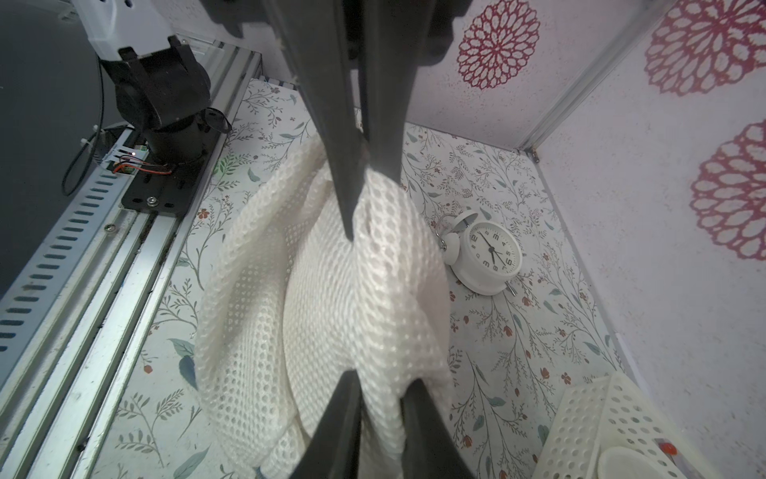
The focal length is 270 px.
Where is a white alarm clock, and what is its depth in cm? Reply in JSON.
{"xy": [491, 252], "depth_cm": 44.5}
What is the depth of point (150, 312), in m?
0.299
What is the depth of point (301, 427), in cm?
12.1
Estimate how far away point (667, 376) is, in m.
0.455
